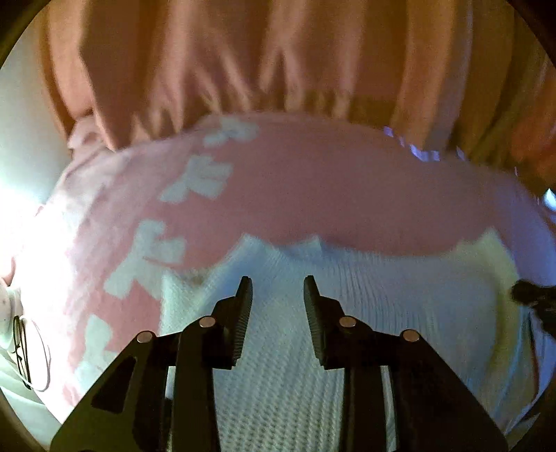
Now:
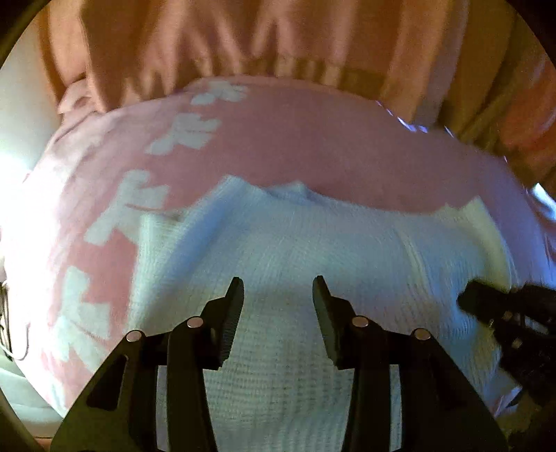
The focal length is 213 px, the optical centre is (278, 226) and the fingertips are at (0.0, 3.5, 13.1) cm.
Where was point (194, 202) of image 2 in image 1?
[213, 262]
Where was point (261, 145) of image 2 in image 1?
[275, 193]
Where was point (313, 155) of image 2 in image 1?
[328, 202]
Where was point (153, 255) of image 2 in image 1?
[176, 319]
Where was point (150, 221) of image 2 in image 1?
[170, 279]
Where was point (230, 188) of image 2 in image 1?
[249, 250]
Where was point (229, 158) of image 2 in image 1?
[243, 208]
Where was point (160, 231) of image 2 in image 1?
[182, 293]
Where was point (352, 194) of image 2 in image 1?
[368, 242]
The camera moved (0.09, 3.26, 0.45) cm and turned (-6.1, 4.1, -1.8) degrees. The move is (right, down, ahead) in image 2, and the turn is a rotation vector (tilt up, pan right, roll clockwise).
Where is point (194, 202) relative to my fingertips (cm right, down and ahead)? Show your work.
Same point in image 1: (213, 262)
Lens distortion: too large to triangulate
Depth ~ 19.9 cm
Right of the camera ~ -8.3 cm
Down from the camera ~ -2.4 cm
Offset = (right, down, depth) - fingertips = (-8.3, -2.4, 19.9) - (0.0, 3.5, 13.1) = (-8.3, -5.9, 6.8) cm
Between the fingers? no
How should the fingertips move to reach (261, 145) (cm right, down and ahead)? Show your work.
Same point in image 1: (275, 193)
Lens distortion: too large to triangulate
Depth ~ 25.6 cm
Right of the camera ~ -2.1 cm
Down from the camera ~ -10.3 cm
Offset = (right, down, depth) - fingertips = (-2.1, -10.3, 25.6) - (0.0, 3.5, 13.1) = (-2.1, -13.8, 12.5) cm
Between the fingers? no
